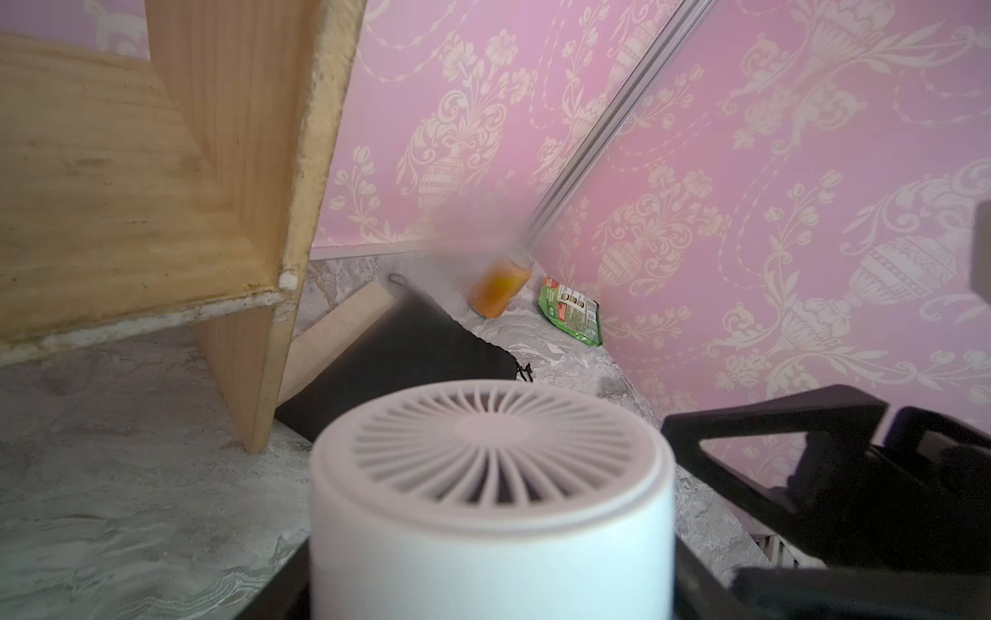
1. Where along the depth axis is the green snack packet, counting from the camera?
27.4 inches.
2. What's the real length of the green snack packet, longest dimension?
5.5 inches.
